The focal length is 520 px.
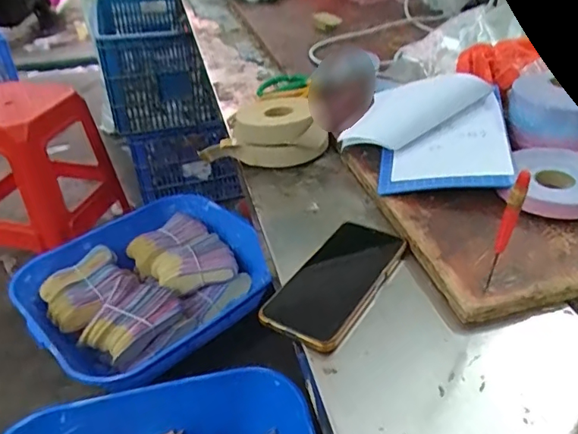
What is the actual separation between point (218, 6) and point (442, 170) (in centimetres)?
102.0

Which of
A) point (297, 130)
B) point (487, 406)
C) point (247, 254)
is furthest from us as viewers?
point (247, 254)

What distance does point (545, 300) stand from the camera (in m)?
0.451

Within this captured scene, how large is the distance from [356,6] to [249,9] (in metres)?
0.264

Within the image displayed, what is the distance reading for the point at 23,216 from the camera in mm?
1751

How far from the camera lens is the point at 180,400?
3.469 feet

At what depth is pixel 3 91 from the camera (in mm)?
1509

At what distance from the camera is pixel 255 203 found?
1.989 feet

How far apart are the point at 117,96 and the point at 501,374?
1439mm

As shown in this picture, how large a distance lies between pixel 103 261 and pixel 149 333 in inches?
11.90

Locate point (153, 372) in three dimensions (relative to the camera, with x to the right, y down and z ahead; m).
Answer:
(-0.297, 0.342, 1.148)

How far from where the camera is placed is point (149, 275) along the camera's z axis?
146.0 cm

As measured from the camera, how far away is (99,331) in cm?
127.4

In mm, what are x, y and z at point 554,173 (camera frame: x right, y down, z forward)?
(286, -47, 563)

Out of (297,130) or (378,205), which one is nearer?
(378,205)

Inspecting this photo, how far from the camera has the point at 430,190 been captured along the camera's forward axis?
1.853 feet

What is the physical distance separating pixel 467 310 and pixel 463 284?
28mm

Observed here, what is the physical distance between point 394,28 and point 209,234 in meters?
0.764

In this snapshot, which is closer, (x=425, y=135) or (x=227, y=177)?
(x=425, y=135)

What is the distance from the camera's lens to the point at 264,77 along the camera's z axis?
94.4cm

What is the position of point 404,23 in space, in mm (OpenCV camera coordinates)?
(241, -402, 1087)

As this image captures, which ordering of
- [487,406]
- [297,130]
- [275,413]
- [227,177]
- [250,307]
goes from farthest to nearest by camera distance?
[227,177]
[250,307]
[275,413]
[297,130]
[487,406]

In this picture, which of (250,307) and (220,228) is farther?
(220,228)
